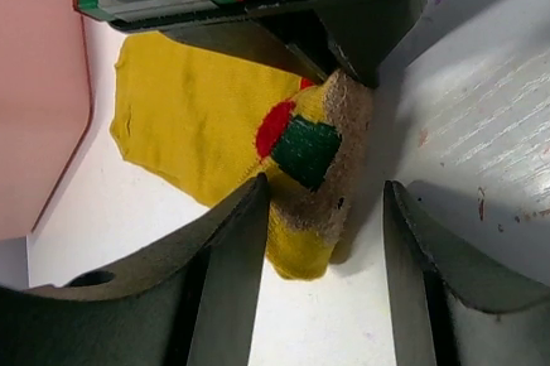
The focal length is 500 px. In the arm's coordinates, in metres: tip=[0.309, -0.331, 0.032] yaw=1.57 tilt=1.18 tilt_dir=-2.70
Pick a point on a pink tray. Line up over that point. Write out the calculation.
Pink tray: pixel (17, 101)
Going straight down, the gripper lands at: (325, 189)
Error right in the picture ≈ -0.316 m
Error up in the picture ≈ 0.058 m
Picture right, in the arm's axes = (cos(yaw), sin(yaw)) = (cos(1.57), sin(1.57)) = (0.001, 1.000)
Picture up, in the arm's axes = (-sin(yaw), cos(yaw)) = (-1.000, 0.001)
Move = error right · picture right + error up · picture up = -0.316 · (0.001, 1.000) + 0.058 · (-1.000, 0.001) = (-0.058, -0.316) m
New position = tip + move = (0.309, -0.331) + (-0.058, -0.316) = (0.251, -0.647) m
Length of the move = √((-0.058)² + (-0.316)²) = 0.321 m
Already lined up (within 0.02 m)? 0.321 ≥ 0.02, so no
